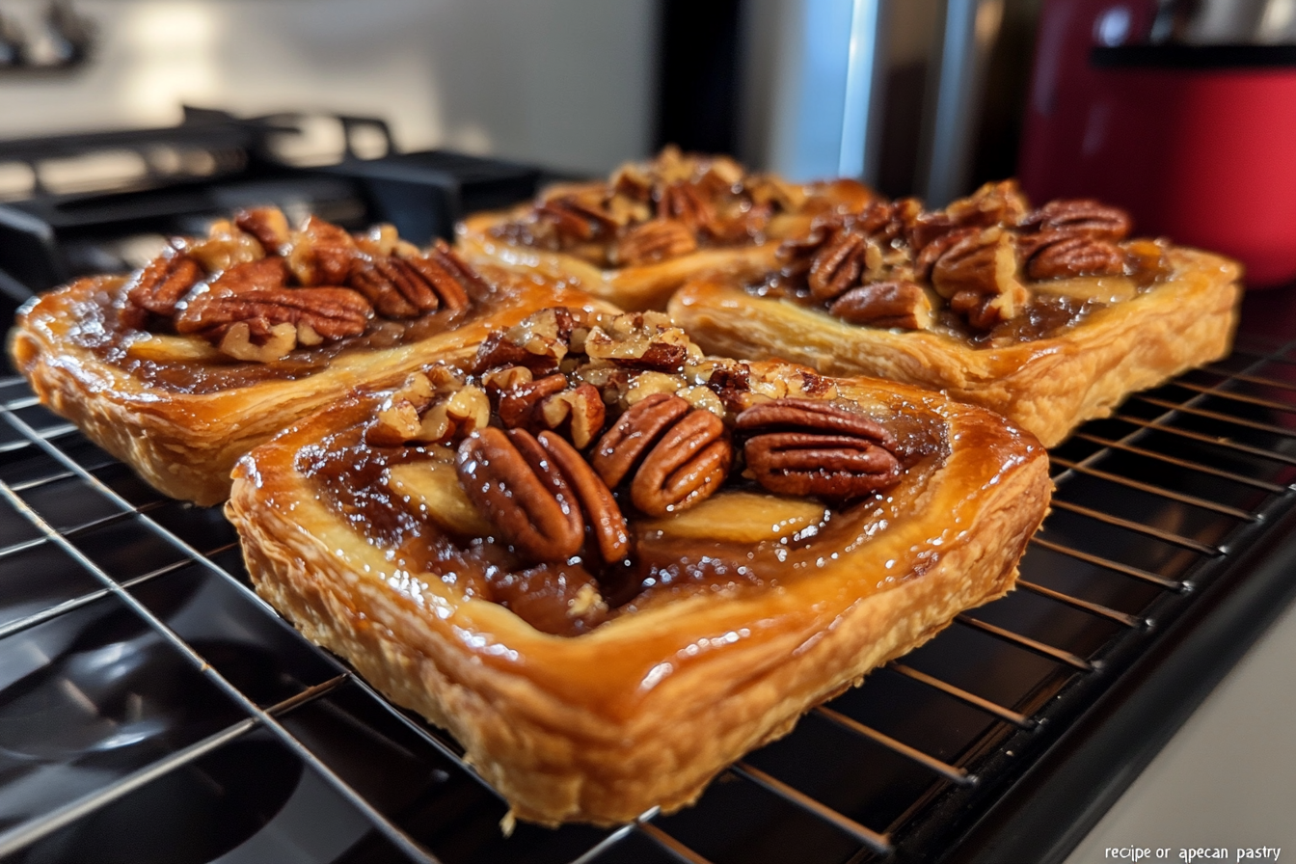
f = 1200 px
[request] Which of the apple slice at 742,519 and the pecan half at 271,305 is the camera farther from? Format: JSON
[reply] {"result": "pecan half"}
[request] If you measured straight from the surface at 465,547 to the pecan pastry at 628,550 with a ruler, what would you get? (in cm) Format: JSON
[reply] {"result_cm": 2.2}
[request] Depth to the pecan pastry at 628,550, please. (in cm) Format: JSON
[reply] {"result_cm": 15.8}
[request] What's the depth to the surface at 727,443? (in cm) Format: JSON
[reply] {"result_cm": 17.1}
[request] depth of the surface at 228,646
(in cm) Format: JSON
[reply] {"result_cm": 17.7}
